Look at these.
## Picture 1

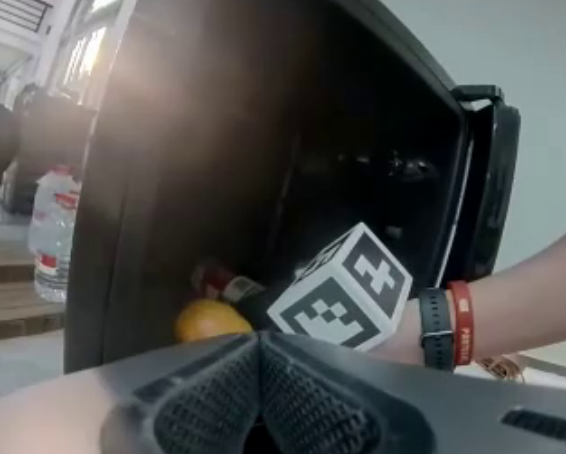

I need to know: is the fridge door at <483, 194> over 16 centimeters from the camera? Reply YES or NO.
YES

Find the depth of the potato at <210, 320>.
29.4 centimeters

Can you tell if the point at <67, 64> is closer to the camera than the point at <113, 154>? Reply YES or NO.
NO

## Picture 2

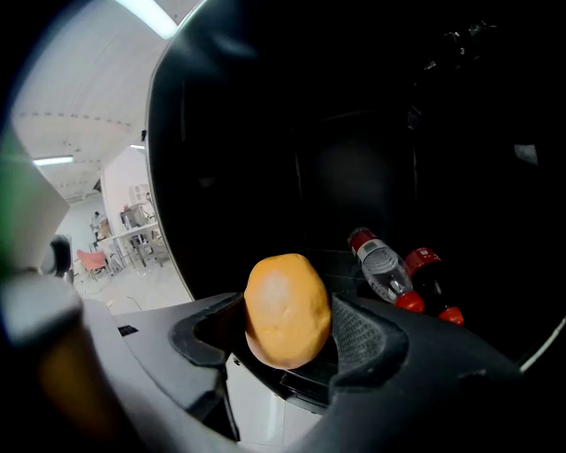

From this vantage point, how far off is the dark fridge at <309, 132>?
29.5 centimeters

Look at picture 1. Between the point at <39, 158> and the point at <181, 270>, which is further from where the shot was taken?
the point at <39, 158>

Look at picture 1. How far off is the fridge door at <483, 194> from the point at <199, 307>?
35.9 centimeters

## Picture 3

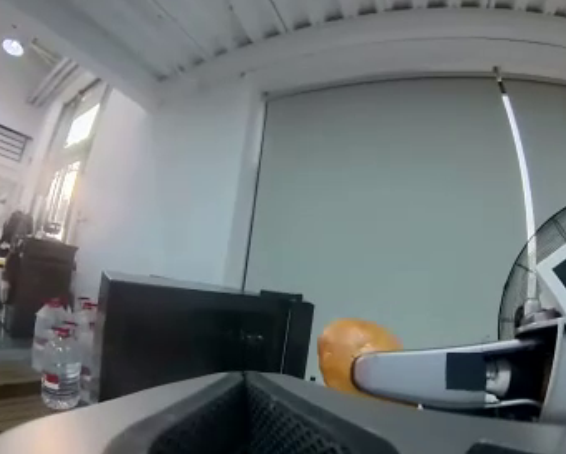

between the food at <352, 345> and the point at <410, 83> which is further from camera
the point at <410, 83>

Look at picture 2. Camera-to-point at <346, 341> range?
6.6 centimeters

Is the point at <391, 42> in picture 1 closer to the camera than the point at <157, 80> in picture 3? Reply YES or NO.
YES

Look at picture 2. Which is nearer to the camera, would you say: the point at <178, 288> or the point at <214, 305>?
the point at <214, 305>

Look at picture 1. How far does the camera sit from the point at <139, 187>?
11.5 centimeters

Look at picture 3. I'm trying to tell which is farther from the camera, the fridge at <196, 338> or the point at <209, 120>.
the point at <209, 120>

